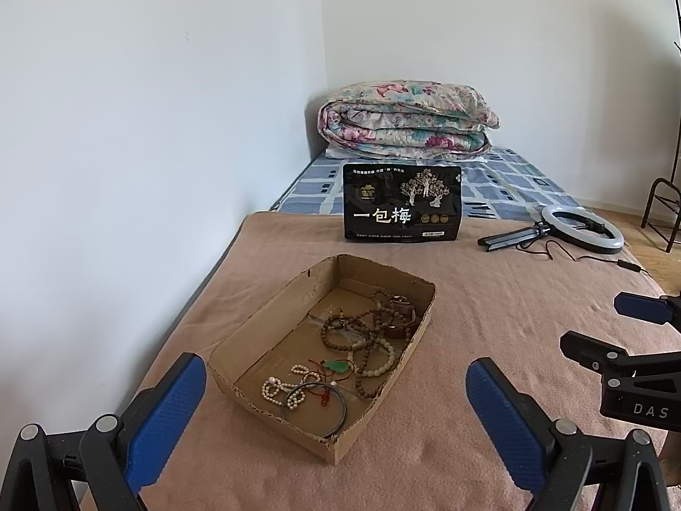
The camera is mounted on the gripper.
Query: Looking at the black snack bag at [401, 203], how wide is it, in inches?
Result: Somewhere near 6.1 inches.
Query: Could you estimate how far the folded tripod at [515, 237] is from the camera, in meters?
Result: Its depth is about 0.588 meters.
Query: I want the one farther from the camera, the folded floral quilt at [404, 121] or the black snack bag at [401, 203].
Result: The folded floral quilt sits farther back.
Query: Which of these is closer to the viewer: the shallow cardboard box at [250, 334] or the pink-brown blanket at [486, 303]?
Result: The shallow cardboard box, by the look of it.
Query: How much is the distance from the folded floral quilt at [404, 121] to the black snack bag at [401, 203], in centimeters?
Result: I'd say 73.2 centimeters.
